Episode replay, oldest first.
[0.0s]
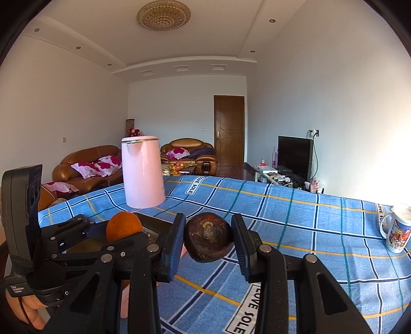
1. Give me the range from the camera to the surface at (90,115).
Approximately 253.1 centimeters.
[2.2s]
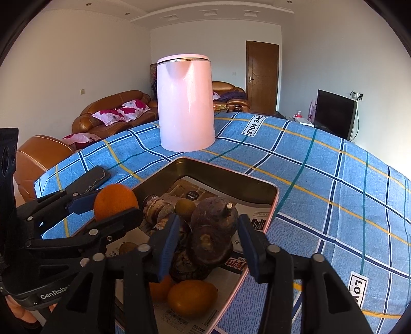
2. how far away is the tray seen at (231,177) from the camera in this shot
The depth is 20.2 centimeters.
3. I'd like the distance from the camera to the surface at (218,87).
Roughly 324.5 centimeters from the viewpoint.
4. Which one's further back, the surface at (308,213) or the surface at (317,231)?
Looks like the surface at (308,213).
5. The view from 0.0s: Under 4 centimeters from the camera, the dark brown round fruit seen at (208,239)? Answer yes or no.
no
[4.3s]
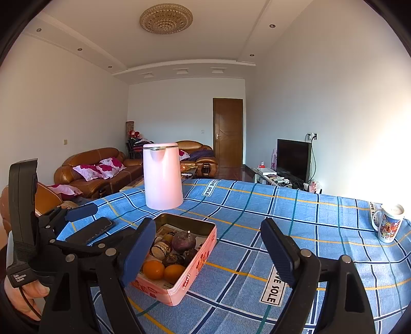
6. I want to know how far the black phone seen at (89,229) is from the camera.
33.1 centimeters from the camera.
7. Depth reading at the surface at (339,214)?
The depth is 34.7 centimeters.
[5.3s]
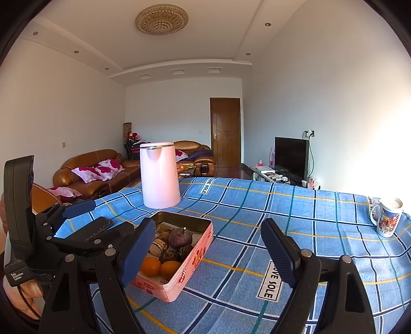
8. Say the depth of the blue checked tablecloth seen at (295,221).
About 37.9 centimeters.
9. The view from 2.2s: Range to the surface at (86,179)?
Somewhere near 25.2 centimeters.
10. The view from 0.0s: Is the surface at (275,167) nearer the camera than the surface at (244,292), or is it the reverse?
The surface at (244,292).
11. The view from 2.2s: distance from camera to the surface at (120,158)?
Around 32.4 centimeters.
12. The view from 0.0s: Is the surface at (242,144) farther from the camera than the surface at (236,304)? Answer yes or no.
yes
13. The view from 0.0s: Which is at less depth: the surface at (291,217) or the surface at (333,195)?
Closer: the surface at (291,217)
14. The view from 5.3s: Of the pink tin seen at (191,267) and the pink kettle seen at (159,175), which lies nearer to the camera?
Pretty sure it's the pink tin.
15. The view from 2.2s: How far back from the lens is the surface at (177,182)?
24.5 centimeters, roughly.
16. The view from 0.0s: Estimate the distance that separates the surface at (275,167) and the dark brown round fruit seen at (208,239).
My estimate is 241.3 centimeters.
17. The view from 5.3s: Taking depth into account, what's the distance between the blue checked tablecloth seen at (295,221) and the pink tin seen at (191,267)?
Looks like 30.9 centimeters.
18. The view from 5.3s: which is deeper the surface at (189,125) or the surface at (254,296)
The surface at (189,125) is deeper.
